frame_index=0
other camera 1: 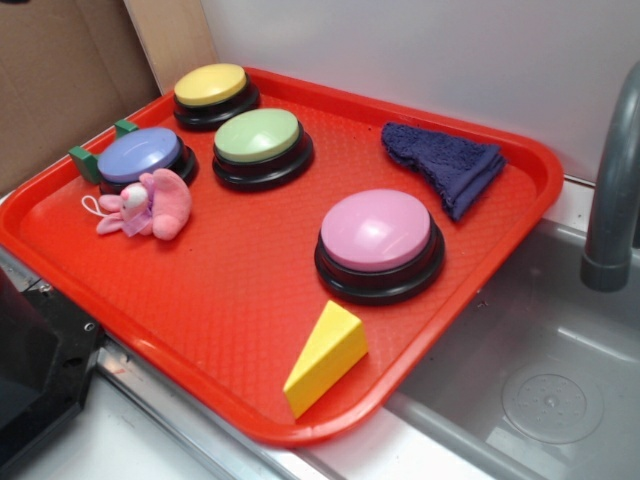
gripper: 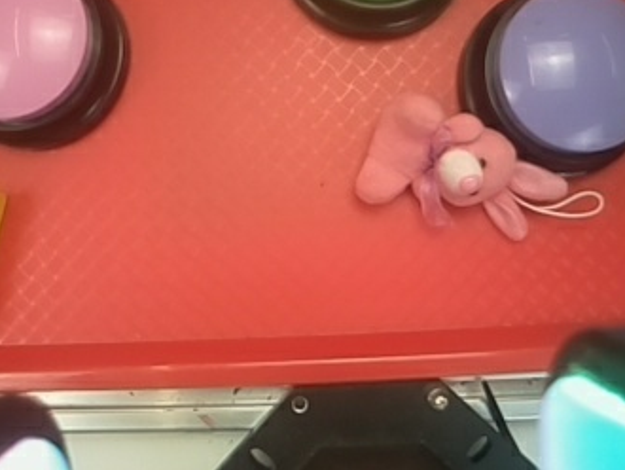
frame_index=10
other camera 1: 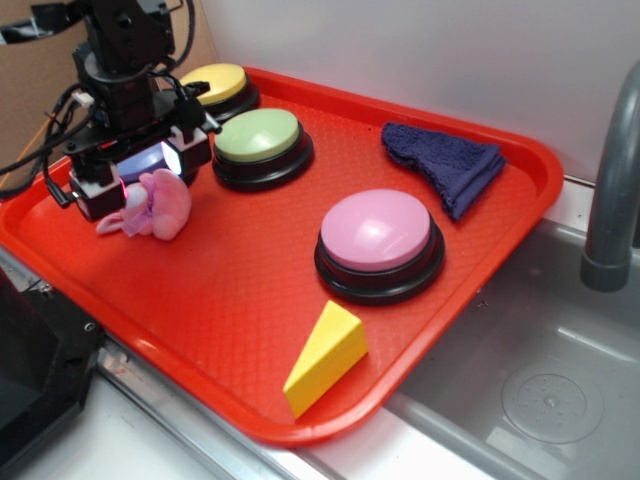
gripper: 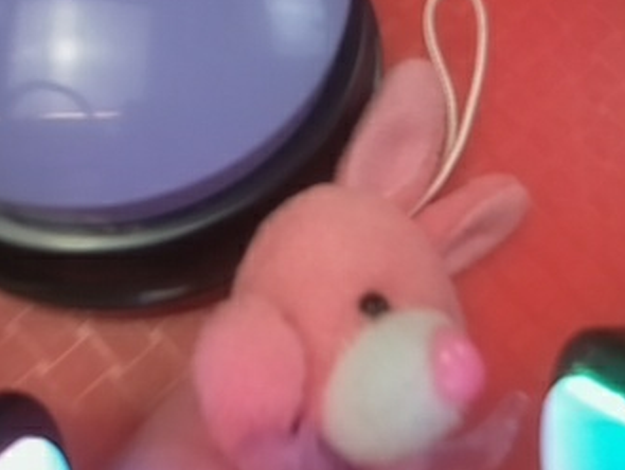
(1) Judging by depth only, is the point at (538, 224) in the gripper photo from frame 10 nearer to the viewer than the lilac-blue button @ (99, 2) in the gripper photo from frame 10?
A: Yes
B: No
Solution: B
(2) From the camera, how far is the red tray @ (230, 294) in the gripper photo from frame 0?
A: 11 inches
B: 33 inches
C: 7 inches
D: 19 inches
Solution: A
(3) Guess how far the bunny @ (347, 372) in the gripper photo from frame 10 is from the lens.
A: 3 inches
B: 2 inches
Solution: A
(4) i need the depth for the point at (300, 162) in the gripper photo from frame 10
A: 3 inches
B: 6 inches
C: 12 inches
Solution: A
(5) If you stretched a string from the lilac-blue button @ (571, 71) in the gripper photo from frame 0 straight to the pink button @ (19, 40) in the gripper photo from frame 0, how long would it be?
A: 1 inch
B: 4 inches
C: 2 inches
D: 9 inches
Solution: D
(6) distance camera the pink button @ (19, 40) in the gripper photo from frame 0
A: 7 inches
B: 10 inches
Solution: B
